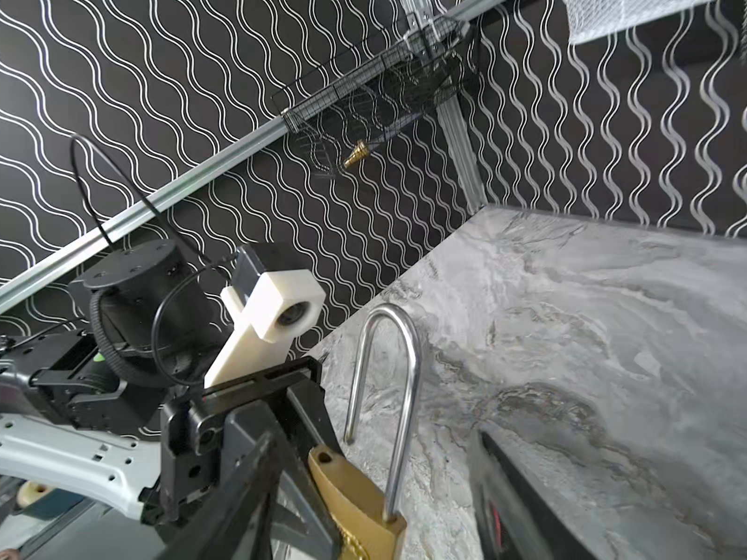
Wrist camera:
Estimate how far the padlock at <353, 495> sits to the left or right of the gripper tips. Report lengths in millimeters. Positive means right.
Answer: -8
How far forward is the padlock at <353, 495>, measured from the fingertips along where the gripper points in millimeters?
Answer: 23
